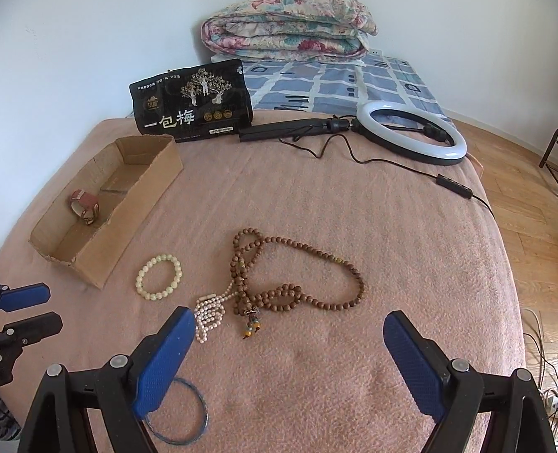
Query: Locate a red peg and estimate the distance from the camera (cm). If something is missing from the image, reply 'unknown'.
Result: unknown
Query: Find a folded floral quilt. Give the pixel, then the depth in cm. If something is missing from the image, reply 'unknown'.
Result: x=288, y=28, 83.1 centimeters
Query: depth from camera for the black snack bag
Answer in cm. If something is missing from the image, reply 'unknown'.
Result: Estimated at 43.2 centimeters.
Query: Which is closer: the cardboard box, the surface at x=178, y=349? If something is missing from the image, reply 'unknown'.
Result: The surface at x=178, y=349 is closer to the camera.
